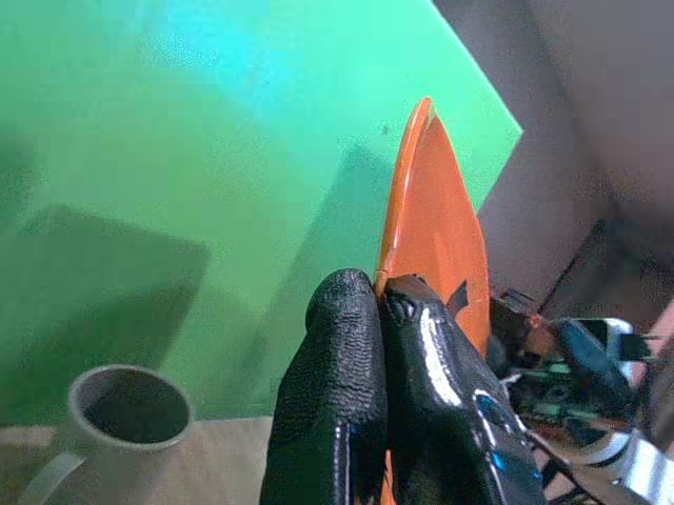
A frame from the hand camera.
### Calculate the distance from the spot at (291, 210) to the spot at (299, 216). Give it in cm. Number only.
1.3

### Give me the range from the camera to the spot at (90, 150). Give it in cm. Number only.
28.3

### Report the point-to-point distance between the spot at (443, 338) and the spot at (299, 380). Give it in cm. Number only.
2.4

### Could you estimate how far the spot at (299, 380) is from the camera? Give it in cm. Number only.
6.5

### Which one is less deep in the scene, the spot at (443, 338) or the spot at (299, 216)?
spot at (443, 338)

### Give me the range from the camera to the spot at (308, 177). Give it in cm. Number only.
41.1

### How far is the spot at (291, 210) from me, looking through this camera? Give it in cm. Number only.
41.5

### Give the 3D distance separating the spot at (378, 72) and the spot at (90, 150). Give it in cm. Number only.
26.2

